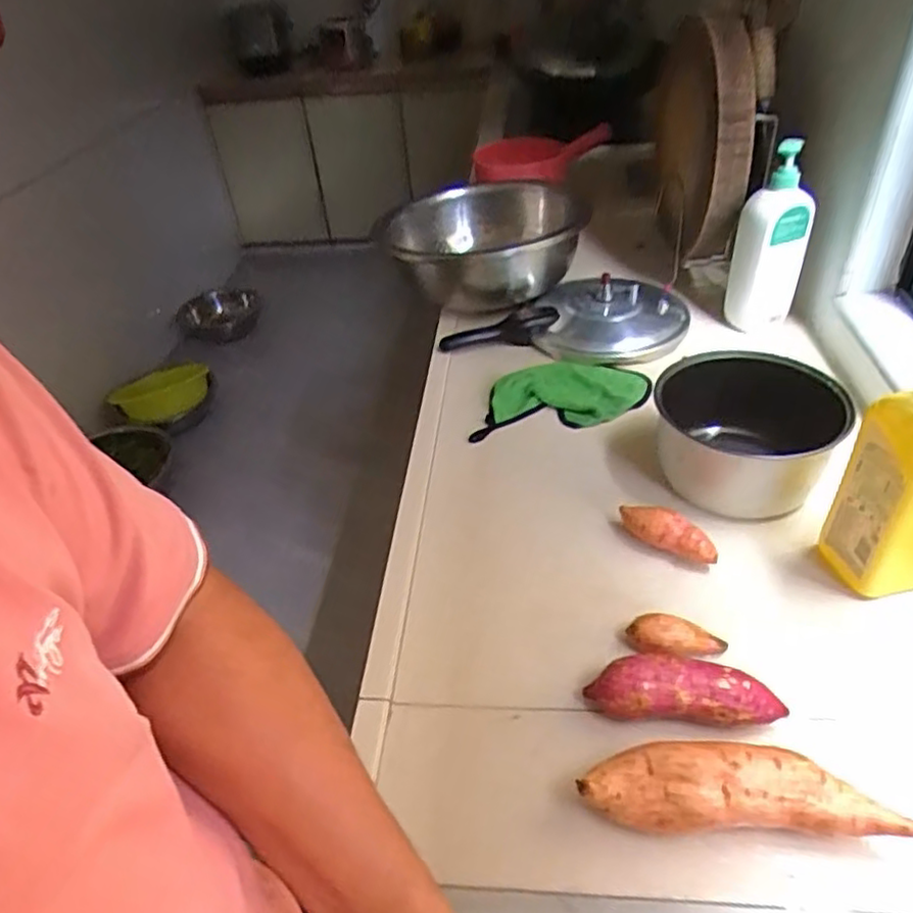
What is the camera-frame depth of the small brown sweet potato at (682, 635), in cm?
62.8
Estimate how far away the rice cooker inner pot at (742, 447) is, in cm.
79.4
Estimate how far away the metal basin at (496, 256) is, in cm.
116.9
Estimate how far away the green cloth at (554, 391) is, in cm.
96.3
